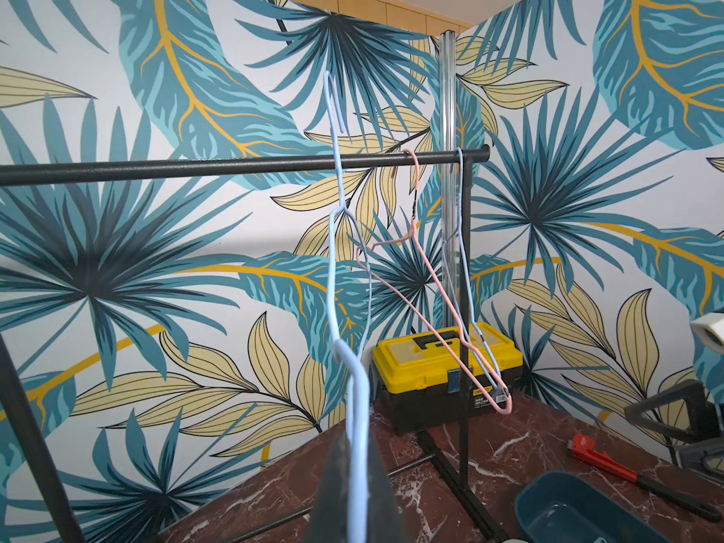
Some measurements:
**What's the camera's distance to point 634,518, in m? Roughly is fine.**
0.50

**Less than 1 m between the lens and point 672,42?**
yes

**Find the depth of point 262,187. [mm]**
644

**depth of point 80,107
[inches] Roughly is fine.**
18

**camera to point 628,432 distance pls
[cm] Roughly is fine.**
74

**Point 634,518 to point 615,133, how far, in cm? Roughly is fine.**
65

